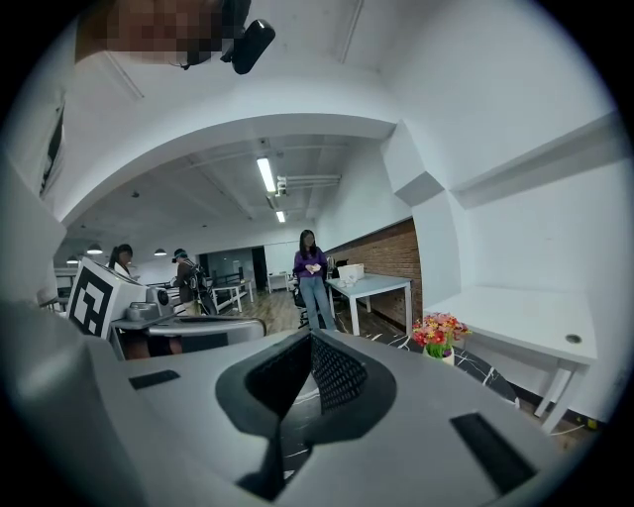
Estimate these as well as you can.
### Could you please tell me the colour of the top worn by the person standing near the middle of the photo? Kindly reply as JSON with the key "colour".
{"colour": "purple"}

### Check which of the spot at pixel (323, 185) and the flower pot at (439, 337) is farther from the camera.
the spot at pixel (323, 185)

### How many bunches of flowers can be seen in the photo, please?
Just one

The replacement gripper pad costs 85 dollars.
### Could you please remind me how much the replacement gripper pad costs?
85 dollars

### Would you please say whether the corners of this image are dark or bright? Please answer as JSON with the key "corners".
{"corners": "dark"}

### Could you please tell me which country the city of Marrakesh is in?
Morocco

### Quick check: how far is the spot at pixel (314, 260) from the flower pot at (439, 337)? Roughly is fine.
1.8 m

